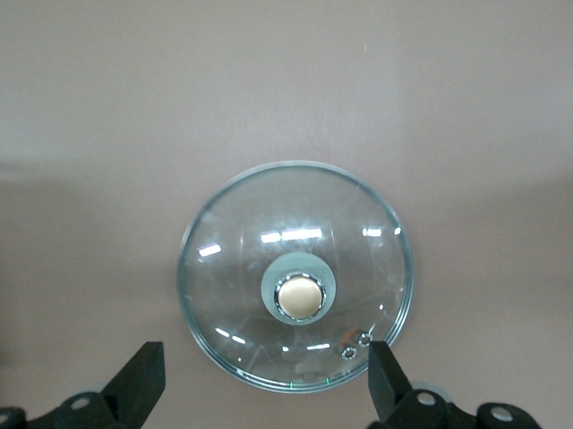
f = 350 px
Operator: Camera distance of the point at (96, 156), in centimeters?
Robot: It's roughly 33.6 centimeters from the lens.
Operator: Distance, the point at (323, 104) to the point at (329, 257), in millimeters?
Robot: My estimate is 151 millimeters.
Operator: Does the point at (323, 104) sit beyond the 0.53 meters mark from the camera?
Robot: No.
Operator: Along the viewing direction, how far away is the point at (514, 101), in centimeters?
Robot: 34.1 centimeters.
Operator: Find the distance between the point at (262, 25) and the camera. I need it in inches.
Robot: 13.1 inches.
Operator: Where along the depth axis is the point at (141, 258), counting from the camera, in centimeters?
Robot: Around 34.1 centimeters.
